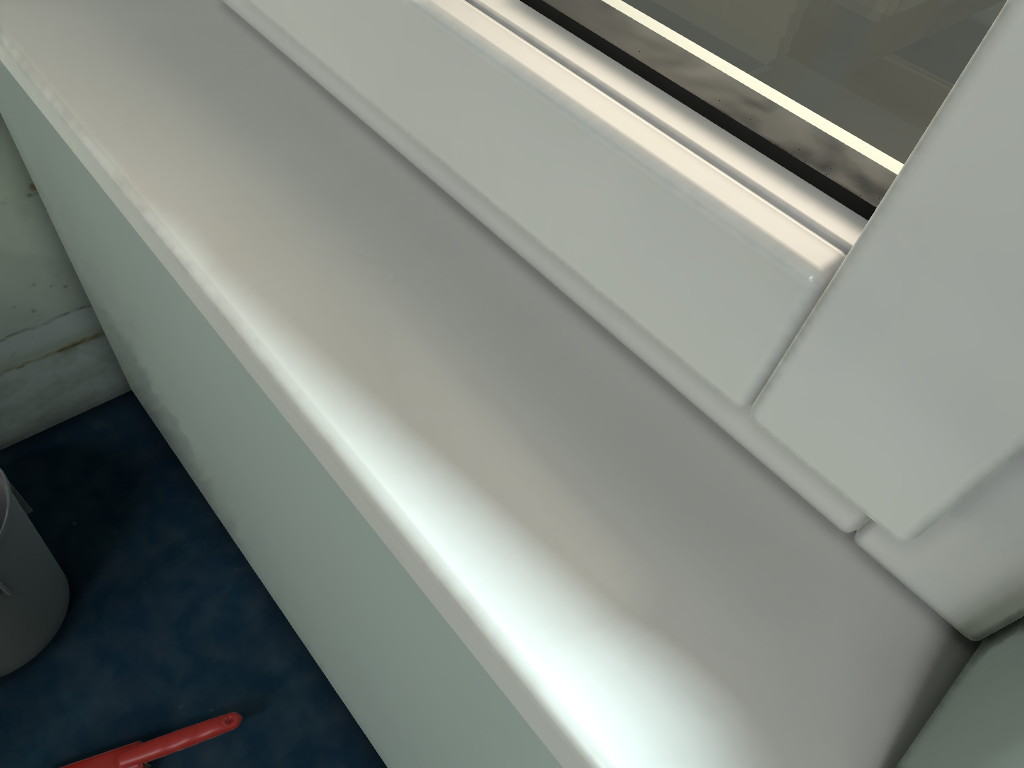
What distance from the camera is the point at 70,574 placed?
1.090 meters

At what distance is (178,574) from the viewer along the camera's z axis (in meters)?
1.109

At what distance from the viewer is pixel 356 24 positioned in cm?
30.7

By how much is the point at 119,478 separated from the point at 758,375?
122.8 centimetres

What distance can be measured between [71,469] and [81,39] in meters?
0.990

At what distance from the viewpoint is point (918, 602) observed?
0.248 meters

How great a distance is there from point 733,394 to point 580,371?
7.4 cm

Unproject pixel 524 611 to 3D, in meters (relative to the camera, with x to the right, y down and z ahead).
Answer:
(0.004, 0.073, 0.229)

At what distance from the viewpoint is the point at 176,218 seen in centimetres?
32.5

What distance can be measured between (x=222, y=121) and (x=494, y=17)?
179mm

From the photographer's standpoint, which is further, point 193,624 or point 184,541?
point 184,541

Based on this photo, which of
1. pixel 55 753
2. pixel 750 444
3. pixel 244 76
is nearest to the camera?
pixel 750 444

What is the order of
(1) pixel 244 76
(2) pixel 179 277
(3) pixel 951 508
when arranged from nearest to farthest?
(3) pixel 951 508, (2) pixel 179 277, (1) pixel 244 76

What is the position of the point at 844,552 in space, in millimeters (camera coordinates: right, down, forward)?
(119, 60, 257)

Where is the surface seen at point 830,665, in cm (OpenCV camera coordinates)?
(10.2, 9.0, 23.0)

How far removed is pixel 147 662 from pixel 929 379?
112.4cm

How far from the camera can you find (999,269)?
0.158m

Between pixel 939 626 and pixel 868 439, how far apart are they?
0.288ft

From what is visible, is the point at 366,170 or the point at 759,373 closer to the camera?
the point at 759,373

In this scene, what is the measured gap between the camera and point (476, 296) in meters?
0.316

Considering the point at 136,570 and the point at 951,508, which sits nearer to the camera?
the point at 951,508

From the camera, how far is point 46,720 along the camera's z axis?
965mm

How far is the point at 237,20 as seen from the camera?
0.442 metres
